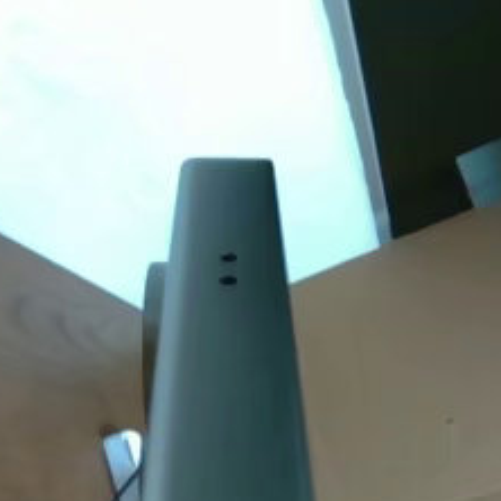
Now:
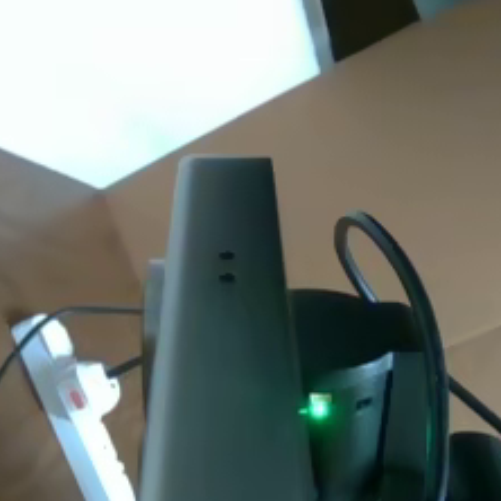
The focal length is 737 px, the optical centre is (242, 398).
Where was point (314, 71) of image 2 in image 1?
[373, 245]
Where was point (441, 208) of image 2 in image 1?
[480, 370]
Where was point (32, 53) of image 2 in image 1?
[146, 220]
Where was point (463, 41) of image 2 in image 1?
out of view
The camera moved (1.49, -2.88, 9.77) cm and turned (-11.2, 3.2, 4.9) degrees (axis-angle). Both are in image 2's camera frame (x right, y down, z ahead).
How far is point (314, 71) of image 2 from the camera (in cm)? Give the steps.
Match in image 1: (373, 245)
Lens distortion: small
Corrected for the turn = (373, 245) rotated by (11.2, -3.2, -4.9) degrees = (317, 79)
Shift in y = 79 − 71 = 8 px, too small to triangulate
Depth ≈ 96.8 cm
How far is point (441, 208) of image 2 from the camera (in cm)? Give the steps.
Match in image 1: (480, 370)
Lens distortion: small
Corrected for the turn = (480, 370) rotated by (11.2, -3.2, -4.9) degrees = (432, 206)
Shift in x = 432 − 441 = -9 px, too small to triangulate
Depth ≈ 94.3 cm
